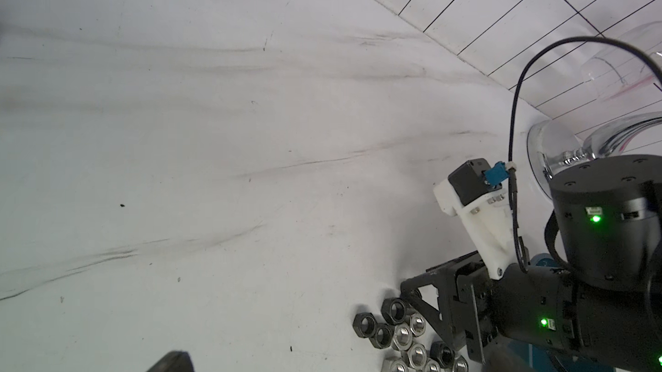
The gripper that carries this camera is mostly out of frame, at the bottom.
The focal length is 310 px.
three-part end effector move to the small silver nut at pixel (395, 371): right by 3 inches, down by 8 inches, forward by 5 inches
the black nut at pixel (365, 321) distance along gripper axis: 6 inches
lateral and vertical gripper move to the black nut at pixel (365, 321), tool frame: right by 2 inches, down by 7 inches
